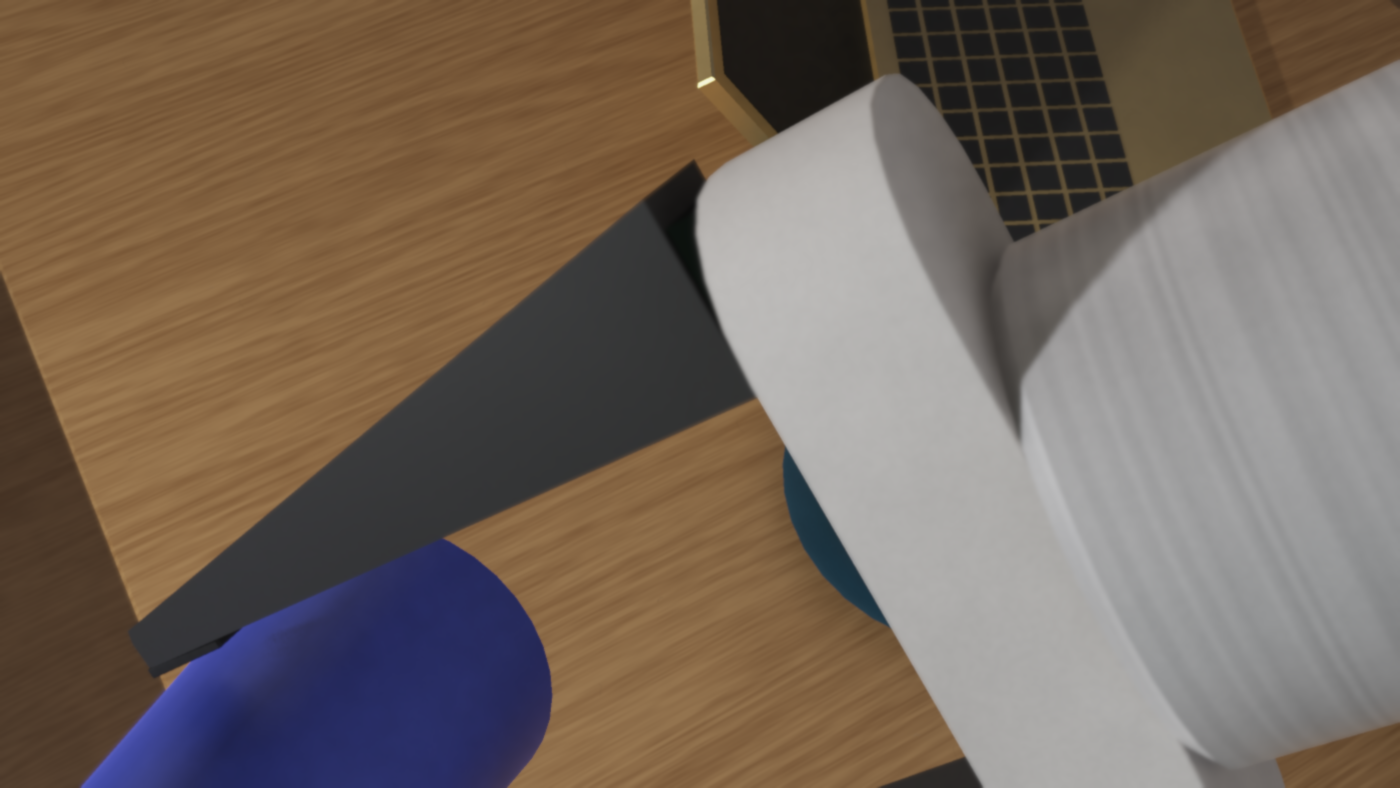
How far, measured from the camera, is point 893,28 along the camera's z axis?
796 mm

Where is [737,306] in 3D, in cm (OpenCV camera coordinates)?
(0.4, -1.0, 16.4)

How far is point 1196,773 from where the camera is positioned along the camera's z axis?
0.168 metres

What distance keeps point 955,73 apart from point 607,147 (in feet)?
0.638

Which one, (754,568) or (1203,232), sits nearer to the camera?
(1203,232)

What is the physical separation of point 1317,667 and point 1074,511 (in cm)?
3.0

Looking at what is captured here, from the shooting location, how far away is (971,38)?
79.3 cm

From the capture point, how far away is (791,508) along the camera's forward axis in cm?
63.9

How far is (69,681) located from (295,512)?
1.417 metres

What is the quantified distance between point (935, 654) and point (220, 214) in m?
0.642

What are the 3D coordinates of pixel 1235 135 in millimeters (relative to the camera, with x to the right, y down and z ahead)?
(286, -138, 762)

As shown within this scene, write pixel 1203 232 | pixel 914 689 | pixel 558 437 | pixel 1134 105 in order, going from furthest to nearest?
pixel 1134 105 > pixel 914 689 > pixel 558 437 > pixel 1203 232

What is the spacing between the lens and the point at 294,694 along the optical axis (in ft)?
0.787

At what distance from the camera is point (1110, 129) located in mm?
761

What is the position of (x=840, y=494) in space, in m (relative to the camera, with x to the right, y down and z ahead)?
(0.016, 0.012, 0.167)

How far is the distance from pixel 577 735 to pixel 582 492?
11.4 cm

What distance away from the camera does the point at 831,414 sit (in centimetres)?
16.4

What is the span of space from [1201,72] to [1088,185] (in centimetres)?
10.9

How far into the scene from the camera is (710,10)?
0.579 metres

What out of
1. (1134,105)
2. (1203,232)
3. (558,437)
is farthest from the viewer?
(1134,105)

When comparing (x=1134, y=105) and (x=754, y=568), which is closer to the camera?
(x=754, y=568)

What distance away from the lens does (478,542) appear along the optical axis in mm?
647
